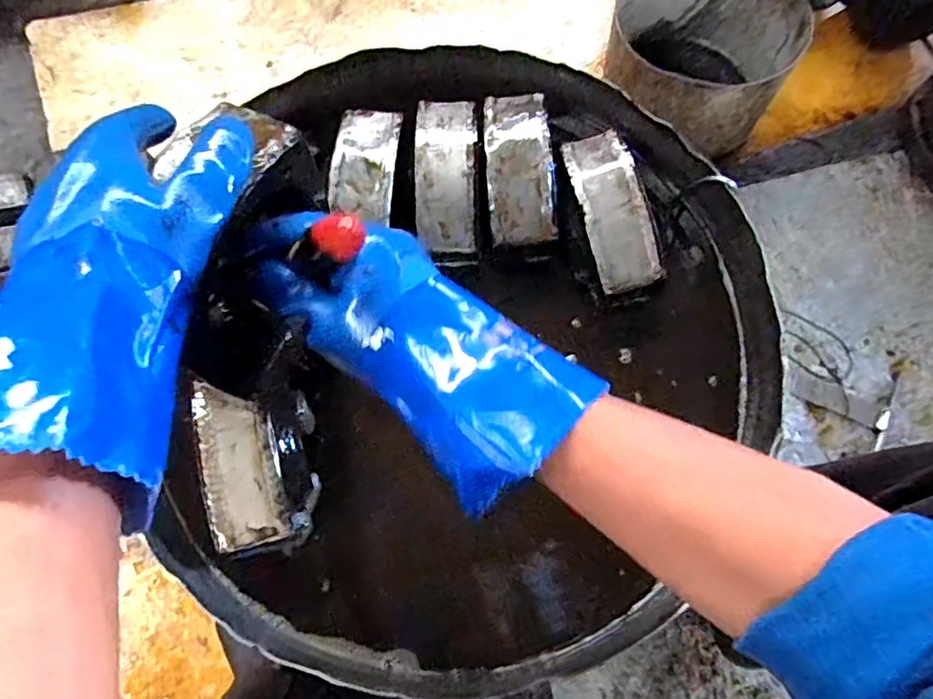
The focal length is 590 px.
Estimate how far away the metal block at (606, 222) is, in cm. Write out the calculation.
Edge pixels: (591, 136), (638, 288)
True size ≈ 14.8 cm
Size in pixels = √((638 − 591)² + (288 − 136)²) = 159 px
Distance = focal length × true size ÷ size in pixels = 590 × 14.8 ÷ 159 = 54.9 cm
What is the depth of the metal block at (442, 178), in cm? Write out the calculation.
Edge pixels: (445, 102), (445, 255)
True size ≈ 14.9 cm
Size in pixels = 255 − 102 = 153 px
Distance = focal length × true size ÷ size in pixels = 590 × 14.9 ÷ 153 = 57.5 cm
